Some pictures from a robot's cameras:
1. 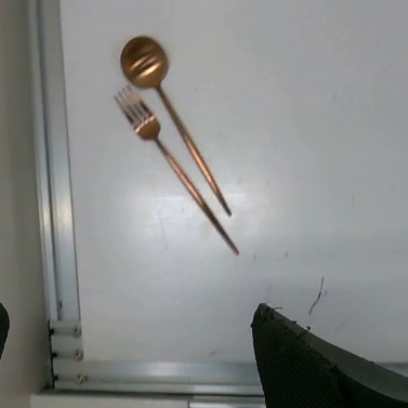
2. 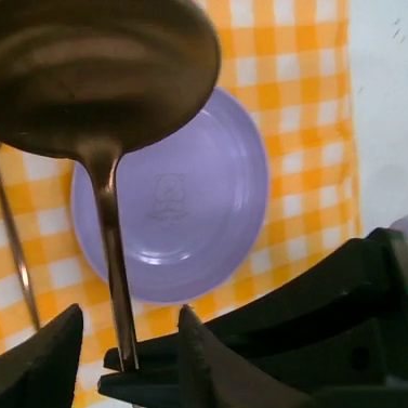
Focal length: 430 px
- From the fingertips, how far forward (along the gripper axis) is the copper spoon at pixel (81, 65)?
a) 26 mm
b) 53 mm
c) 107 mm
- b
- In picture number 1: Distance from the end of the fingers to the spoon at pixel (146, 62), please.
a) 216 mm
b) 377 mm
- b
